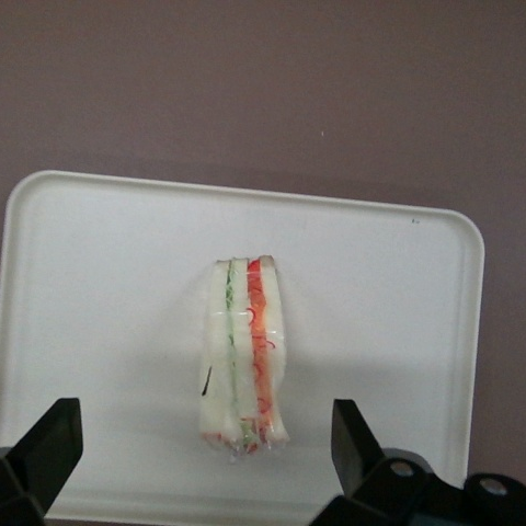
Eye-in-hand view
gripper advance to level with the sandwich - 102 millimetres
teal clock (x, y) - Not in the image
